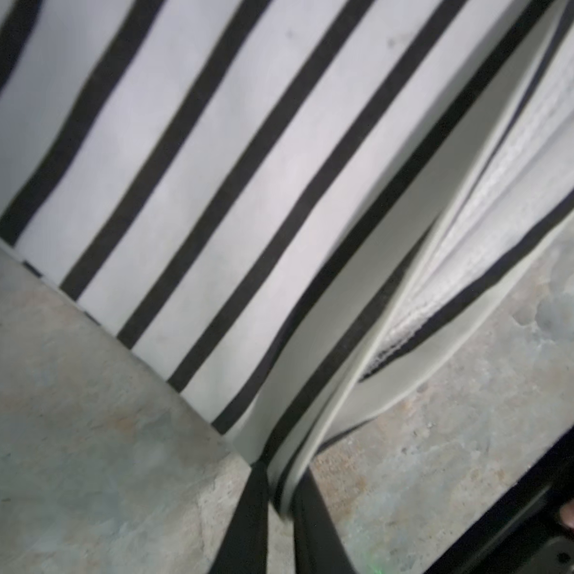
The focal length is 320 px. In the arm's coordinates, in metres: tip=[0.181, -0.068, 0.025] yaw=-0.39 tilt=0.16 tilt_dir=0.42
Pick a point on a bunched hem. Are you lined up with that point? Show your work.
Bunched hem: pixel (287, 467)
Where the gripper would land: (277, 480)
Offset right in the picture ~ 0.003 m
Offset up in the picture ~ 0.007 m
Picture right, in the arm's axes = (cos(yaw), sin(yaw)) = (cos(-0.39), sin(-0.39)) = (0.925, -0.380)
Picture up, in the arm's axes = (-sin(yaw), cos(yaw)) = (0.380, 0.925)
Move = offset right * picture right + offset up * picture up = 0.003 * (0.925, -0.380) + 0.007 * (0.380, 0.925) = (0.005, 0.005) m
Goal = tip + move = (0.181, -0.068) + (0.005, 0.005) = (0.186, -0.063) m
Length of the move = sqrt(0.005**2 + 0.005**2) = 0.007 m
Lined up (within 0.02 m)? 0.007 < 0.02, so yes
